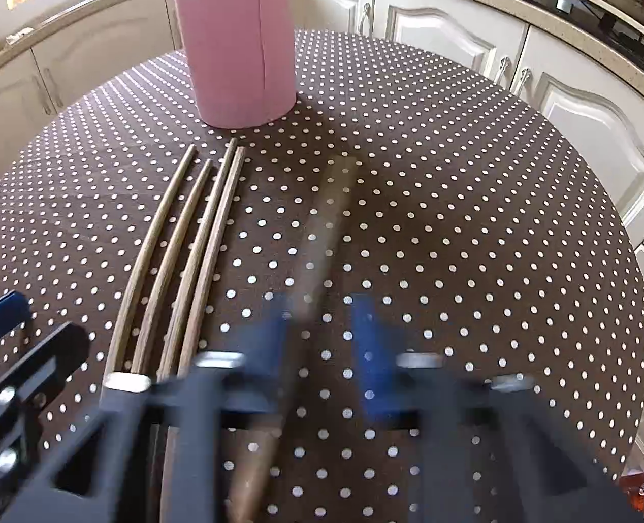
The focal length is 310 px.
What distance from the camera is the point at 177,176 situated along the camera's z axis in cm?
17.4

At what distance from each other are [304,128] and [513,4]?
1.706ft

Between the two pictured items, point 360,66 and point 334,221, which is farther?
point 360,66

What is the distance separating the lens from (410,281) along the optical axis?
0.467 feet

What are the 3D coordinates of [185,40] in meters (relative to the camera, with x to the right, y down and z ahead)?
(-0.087, -0.136, 0.146)

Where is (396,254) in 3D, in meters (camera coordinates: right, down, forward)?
(0.036, -0.003, 0.150)

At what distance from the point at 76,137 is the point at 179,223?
0.618ft

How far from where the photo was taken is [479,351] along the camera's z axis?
0.404 feet

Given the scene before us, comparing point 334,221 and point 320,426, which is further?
point 334,221

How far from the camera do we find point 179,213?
0.534 feet

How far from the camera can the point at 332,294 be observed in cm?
13.9

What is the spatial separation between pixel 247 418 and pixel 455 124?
0.789 feet

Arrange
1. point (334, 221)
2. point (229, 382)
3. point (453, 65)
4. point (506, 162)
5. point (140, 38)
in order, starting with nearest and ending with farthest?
1. point (229, 382)
2. point (334, 221)
3. point (506, 162)
4. point (453, 65)
5. point (140, 38)

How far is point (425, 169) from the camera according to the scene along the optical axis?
18.4 centimetres

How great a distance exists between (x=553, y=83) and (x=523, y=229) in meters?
0.47

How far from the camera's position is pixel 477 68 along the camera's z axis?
501mm

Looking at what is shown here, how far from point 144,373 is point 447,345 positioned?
13.0cm

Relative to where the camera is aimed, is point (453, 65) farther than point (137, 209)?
Yes

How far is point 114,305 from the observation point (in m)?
0.13

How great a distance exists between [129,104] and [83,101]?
0.334ft

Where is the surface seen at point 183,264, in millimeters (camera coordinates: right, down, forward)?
(-68, 3, 144)

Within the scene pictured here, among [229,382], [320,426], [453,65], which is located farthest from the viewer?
[453,65]

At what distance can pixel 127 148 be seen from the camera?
196mm
